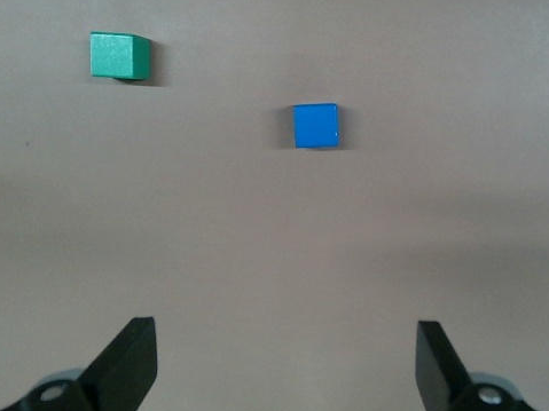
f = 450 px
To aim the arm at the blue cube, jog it 1.2 centimetres to the right and 6.8 centimetres up.
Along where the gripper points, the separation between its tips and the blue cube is 35.9 centimetres.
